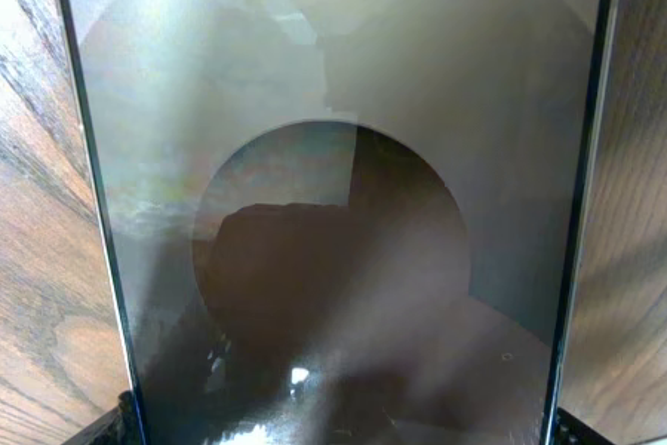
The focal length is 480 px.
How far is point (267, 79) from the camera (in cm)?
7.2
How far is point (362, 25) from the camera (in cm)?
6.9
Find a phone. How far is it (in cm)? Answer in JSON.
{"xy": [341, 140], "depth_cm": 7.5}
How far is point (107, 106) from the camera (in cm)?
7.4
